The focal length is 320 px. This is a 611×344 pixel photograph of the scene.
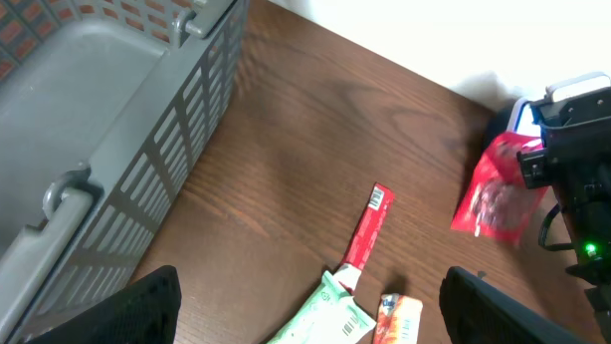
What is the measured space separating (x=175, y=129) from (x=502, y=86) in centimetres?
49.8

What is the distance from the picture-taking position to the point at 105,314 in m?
0.067

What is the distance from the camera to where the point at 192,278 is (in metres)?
0.381

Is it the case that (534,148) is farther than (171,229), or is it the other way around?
(171,229)

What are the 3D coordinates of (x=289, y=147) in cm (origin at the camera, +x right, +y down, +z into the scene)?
(-2.3, -3.5, 45.8)

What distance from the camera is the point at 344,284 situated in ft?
1.320

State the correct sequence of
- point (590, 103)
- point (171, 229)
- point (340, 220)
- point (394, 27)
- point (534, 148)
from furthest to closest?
point (394, 27) → point (340, 220) → point (171, 229) → point (534, 148) → point (590, 103)

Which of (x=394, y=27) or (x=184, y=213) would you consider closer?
(x=184, y=213)

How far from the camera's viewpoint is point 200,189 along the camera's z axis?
0.415 metres

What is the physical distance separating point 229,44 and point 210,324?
0.988ft

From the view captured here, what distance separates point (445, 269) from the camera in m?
0.445

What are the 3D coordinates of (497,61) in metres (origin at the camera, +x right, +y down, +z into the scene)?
(0.284, -0.164, 0.473)

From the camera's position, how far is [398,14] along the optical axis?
471 mm

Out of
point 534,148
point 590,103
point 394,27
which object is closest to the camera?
point 590,103

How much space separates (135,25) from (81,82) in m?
0.100

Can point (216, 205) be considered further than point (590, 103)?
Yes

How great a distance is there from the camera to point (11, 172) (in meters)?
0.360

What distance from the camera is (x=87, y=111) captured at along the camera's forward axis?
0.397 m

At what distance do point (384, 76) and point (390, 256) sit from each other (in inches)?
11.42

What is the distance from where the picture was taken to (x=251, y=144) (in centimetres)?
44.9

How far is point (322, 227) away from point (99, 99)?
0.329m

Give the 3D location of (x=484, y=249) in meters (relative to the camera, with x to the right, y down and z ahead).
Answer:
(0.260, 0.113, 0.466)

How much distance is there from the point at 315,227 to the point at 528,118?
0.342 meters
